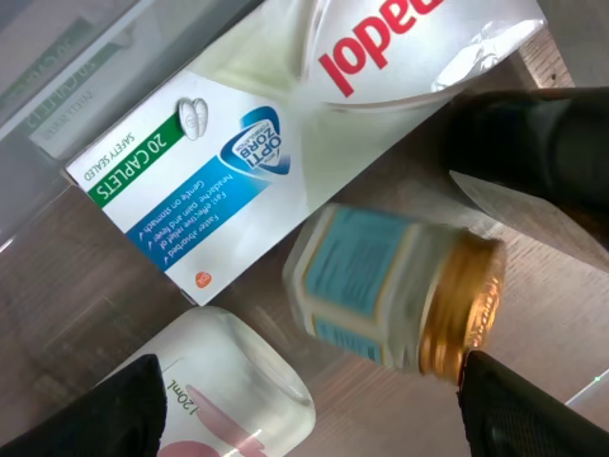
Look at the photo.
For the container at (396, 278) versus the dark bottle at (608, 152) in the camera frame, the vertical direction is down.
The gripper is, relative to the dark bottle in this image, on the left.
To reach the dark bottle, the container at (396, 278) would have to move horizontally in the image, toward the right.
